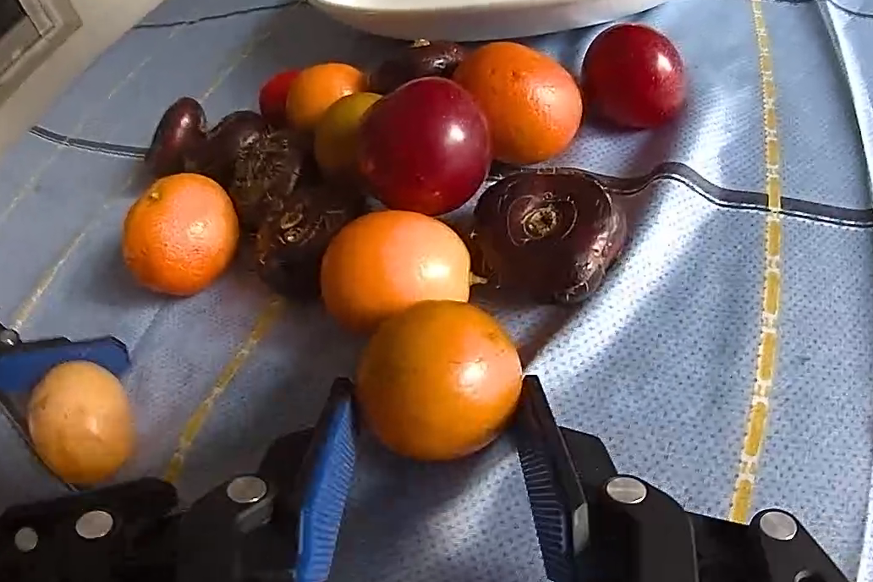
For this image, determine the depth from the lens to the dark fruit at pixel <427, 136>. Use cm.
13.6 cm

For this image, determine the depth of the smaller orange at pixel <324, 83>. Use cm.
19.3 cm

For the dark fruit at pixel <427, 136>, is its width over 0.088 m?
No

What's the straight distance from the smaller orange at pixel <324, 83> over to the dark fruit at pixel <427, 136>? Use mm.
80 mm

